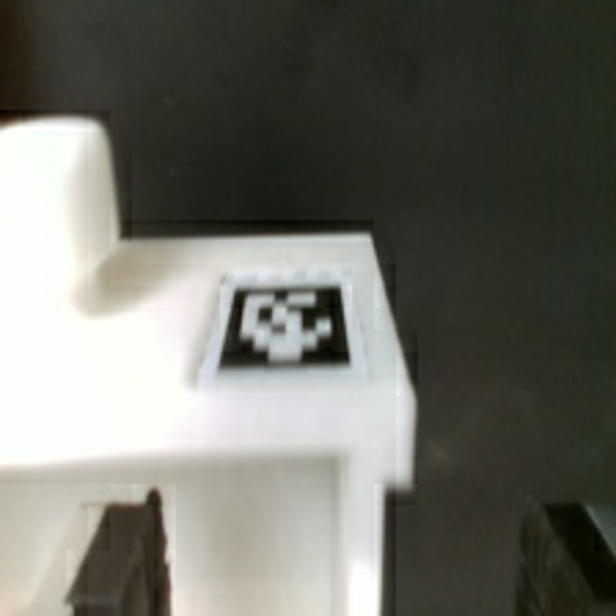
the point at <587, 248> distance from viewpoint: 14.7 centimetres
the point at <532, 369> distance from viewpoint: 15.7 centimetres
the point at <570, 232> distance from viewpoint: 14.5 centimetres
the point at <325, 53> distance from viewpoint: 13.0 centimetres
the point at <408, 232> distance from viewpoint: 14.4 centimetres
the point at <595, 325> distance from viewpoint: 15.3 centimetres
